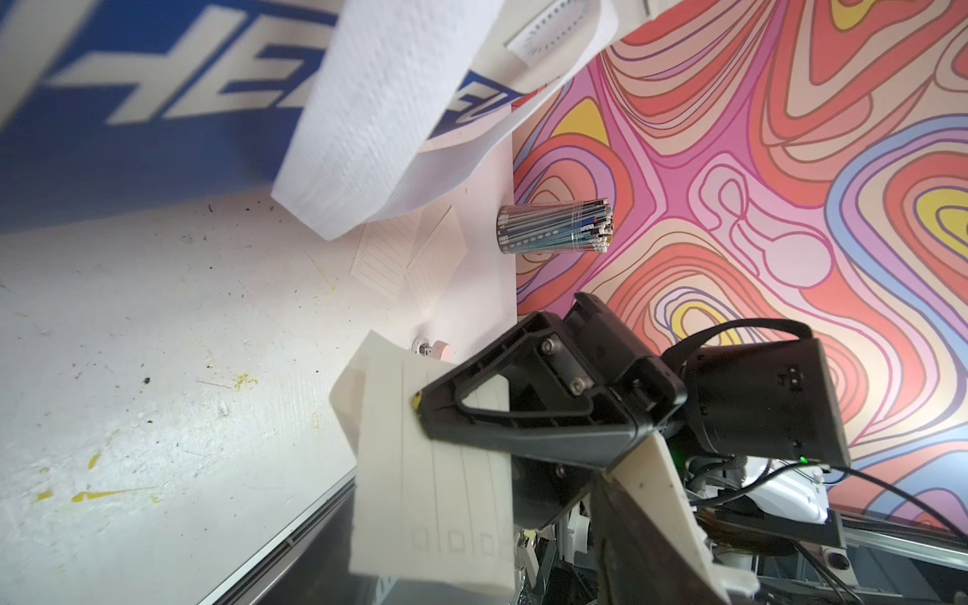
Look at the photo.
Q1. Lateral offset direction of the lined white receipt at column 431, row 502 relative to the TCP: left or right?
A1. Left.

